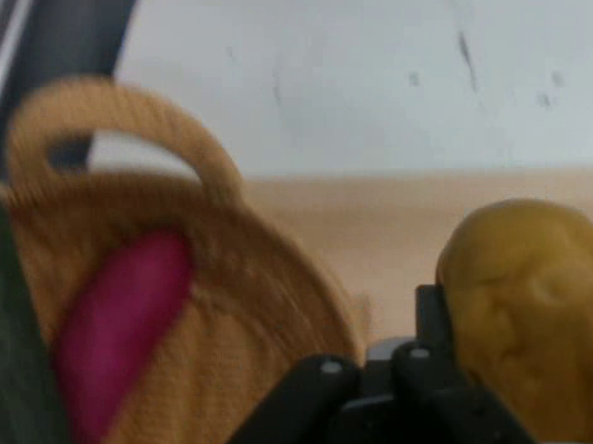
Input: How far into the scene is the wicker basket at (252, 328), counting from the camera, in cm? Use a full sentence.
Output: The wicker basket at (252, 328) appears at a camera distance of 38.2 cm.
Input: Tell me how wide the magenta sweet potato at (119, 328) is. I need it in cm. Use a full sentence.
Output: Edge to edge, the magenta sweet potato at (119, 328) spans 4.4 cm.
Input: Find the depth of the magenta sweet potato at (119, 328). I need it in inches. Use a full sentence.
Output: The magenta sweet potato at (119, 328) is at a depth of 14.0 in.
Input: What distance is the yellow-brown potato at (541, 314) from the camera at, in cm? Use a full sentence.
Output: In this image, the depth of the yellow-brown potato at (541, 314) is roughly 15.0 cm.
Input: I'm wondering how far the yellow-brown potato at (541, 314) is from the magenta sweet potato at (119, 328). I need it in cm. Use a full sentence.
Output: Between the magenta sweet potato at (119, 328) and the yellow-brown potato at (541, 314), the distance is 26.3 cm.
